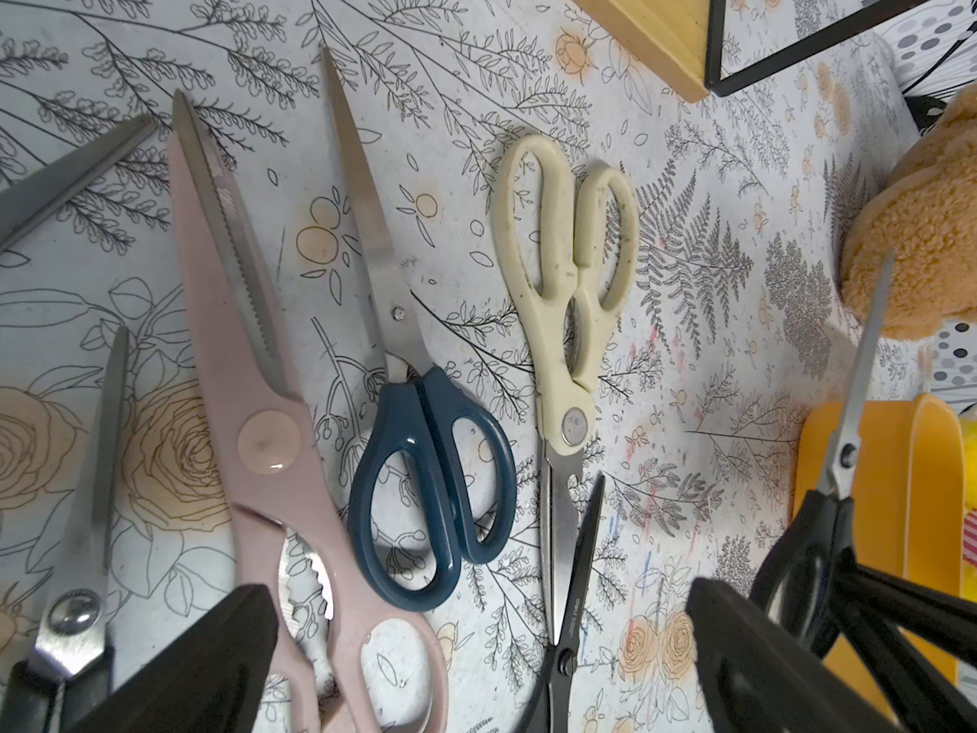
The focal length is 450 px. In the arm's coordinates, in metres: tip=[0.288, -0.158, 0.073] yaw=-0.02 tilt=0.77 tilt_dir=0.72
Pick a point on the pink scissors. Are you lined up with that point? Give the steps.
Pink scissors: at (267, 443)
Going straight down, the gripper lands at: (377, 529)
Error right in the picture ≈ -0.030 m
Error up in the picture ≈ 0.026 m
Picture right, in the arm's axes = (cos(yaw), sin(yaw)) = (cos(-0.02), sin(-0.02)) = (1.000, -0.020)
Picture up, in the arm's axes = (-sin(yaw), cos(yaw)) = (0.020, 1.000)
Move = error right * picture right + error up * picture up = -0.030 * (1.000, -0.020) + 0.026 * (0.020, 1.000) = (-0.029, 0.027) m
Goal = tip + move = (0.288, -0.158) + (-0.029, 0.027) = (0.259, -0.131) m
Length of the move = sqrt((-0.029)^2 + 0.027^2) = 0.040 m
Lined up (within 0.02 m)? 0.040 >= 0.02, so no
